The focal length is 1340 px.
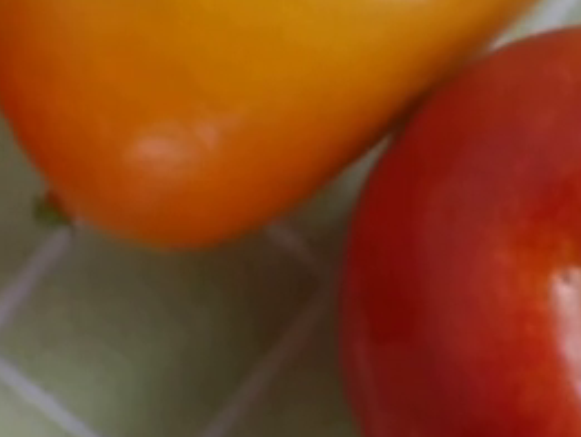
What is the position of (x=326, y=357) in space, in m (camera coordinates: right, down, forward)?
(0.006, 0.024, 0.233)

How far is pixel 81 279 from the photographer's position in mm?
234

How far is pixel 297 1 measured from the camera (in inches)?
6.89

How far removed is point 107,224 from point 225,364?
1.86 inches

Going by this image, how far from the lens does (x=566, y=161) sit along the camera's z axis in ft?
0.55

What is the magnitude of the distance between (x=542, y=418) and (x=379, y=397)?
1.04 inches

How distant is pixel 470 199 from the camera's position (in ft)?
0.56

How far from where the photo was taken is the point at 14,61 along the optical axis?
0.18 metres

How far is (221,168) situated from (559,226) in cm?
4.7

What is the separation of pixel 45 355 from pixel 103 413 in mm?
14

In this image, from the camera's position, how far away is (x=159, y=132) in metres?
0.18

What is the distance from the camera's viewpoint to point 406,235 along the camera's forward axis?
0.579 feet

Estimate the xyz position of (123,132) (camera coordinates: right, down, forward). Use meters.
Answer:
(-0.022, -0.011, 0.181)

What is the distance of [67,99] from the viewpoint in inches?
7.16

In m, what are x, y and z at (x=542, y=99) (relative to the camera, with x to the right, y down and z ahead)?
(0.032, -0.015, 0.172)

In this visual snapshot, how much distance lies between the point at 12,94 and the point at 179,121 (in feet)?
0.08

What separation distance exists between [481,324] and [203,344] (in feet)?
0.25

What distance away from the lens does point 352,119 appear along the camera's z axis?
7.35 inches
